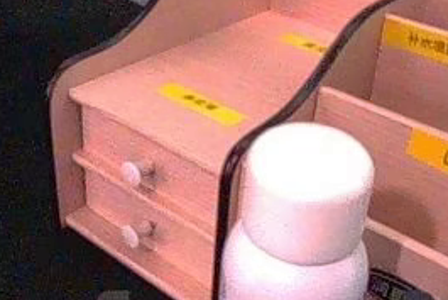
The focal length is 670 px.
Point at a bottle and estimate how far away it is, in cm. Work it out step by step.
Location: (296, 268)
Edges: (222, 284), (363, 296)
Size in pixels = √((363 − 222)² + (296 − 284)²) = 142 px
True size ≈ 4.1 cm
Depth = focal length × true size / size in pixels = 670 × 4.1 / 142 = 19.3 cm
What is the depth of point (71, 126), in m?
0.35
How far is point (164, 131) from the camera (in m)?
0.31
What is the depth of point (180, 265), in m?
0.33
